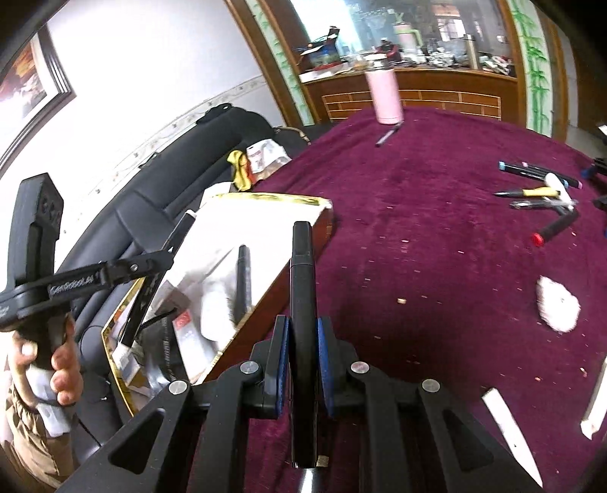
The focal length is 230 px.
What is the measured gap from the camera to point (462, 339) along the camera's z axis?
0.502 feet

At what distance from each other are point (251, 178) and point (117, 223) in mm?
729

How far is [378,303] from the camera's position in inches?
8.13

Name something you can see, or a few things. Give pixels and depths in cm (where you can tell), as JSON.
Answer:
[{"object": "box", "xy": [266, 199], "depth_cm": 31.4}, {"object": "maroon table", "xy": [436, 247], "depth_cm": 21.9}, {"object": "pink tumbler", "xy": [385, 91], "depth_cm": 39.8}, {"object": "pen", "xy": [386, 136], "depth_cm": 40.8}, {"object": "red-capped marker", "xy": [556, 228]}, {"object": "white wad", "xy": [558, 303]}]

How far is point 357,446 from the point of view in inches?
5.17

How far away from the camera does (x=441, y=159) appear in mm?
314

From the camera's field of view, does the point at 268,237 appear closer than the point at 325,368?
No

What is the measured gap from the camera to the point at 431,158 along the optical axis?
1.059ft

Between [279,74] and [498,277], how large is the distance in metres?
1.708

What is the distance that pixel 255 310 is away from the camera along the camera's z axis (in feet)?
0.646

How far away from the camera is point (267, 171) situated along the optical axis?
112.8cm

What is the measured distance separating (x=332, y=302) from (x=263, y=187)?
11.31 inches

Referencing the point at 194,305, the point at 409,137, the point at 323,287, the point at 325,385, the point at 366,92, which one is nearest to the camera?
the point at 325,385

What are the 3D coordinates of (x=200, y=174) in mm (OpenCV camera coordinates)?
(-517, -454, 1074)

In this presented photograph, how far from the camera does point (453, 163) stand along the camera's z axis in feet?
0.974

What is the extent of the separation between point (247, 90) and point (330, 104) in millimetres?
682

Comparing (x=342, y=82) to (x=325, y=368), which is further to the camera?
(x=342, y=82)

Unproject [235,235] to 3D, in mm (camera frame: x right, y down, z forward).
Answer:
(-96, -38, 332)
